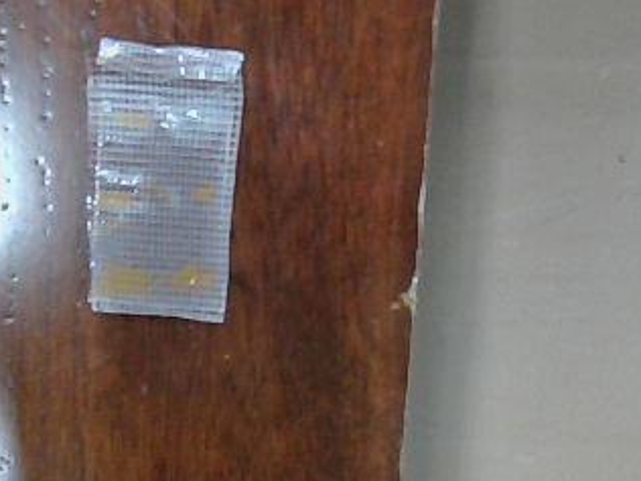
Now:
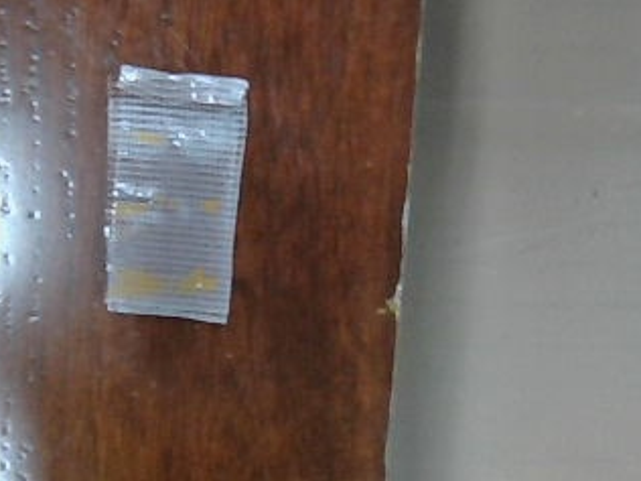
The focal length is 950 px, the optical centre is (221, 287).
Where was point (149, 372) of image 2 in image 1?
[139, 376]
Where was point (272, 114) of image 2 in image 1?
[271, 90]
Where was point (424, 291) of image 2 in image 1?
[437, 266]
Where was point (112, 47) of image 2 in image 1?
[90, 18]
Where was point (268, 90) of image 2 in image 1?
[266, 63]
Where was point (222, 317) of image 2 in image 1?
[218, 315]
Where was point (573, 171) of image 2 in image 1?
[596, 136]
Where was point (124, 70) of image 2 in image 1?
[104, 43]
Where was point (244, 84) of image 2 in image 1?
[239, 56]
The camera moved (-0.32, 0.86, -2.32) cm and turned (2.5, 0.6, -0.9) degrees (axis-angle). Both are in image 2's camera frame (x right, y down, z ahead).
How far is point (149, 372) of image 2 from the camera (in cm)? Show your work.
Same point in image 1: (139, 376)
Lens distortion: small
With the camera's turn undone = (139, 376) rotated by (-2.5, -0.6, 0.9) degrees = (127, 417)
Disparity in y = 417 − 372 = 45 px
Pixels from centre = 417 − 287 = 130 px
Depth = (focal length × move down − pixels from centre × move ahead) / disparity = (950 × 0.86 − 130 × (-2.32)) / 45 = (817 − (-301.6)) / 45 = 1118.6 / 45 = 24.9 cm
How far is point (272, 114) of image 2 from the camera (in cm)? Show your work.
Same point in image 1: (271, 90)
Lens distortion: small
With the camera's turn undone = (271, 90) rotated by (-2.5, -0.6, 0.9) degrees = (263, 134)
Disparity in y = 134 − 114 = 20 px
Pixels from centre = 134 − 287 = -153 px
Depth = (focal length × move down − pixels from centre × move ahead) / disparity = (950 × 0.86 − (-153) × (-2.32)) / 20 = (817 − 354.96) / 20 = 462.04 / 20 = 23.1 cm
